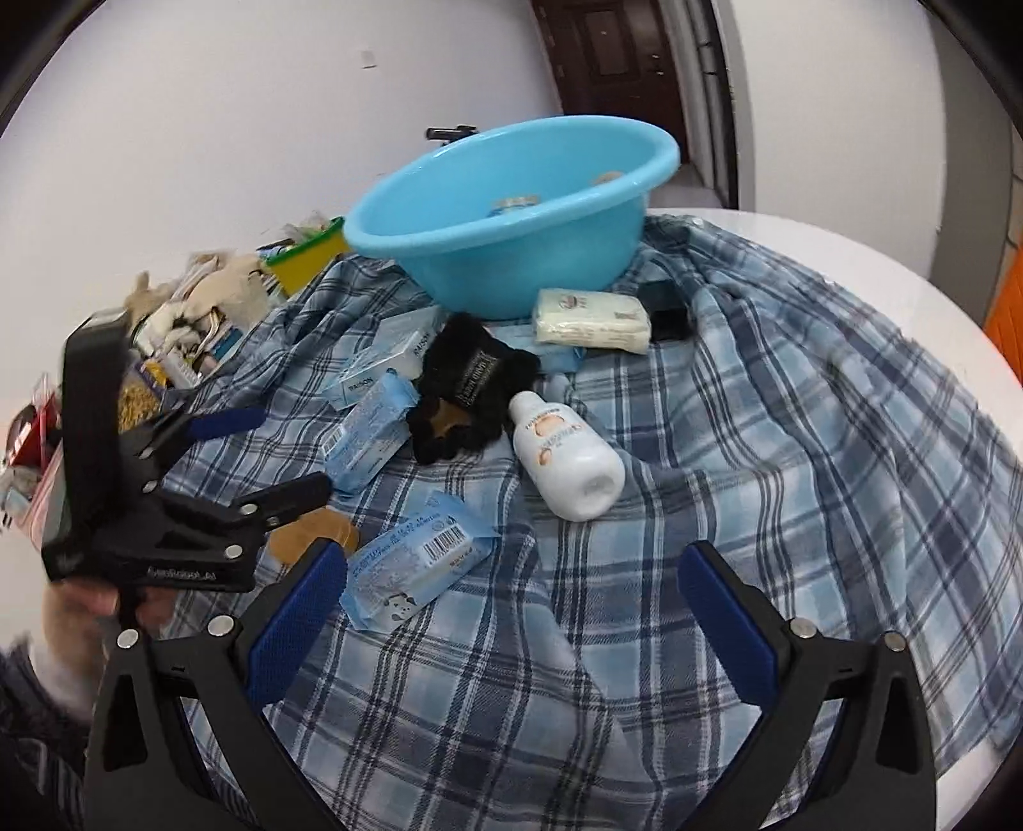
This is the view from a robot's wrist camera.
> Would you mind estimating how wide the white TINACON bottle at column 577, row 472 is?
3.6 centimeters.
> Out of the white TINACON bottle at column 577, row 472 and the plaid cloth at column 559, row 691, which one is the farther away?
The white TINACON bottle.
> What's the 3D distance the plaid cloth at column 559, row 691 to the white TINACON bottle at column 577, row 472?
9.2 centimeters.
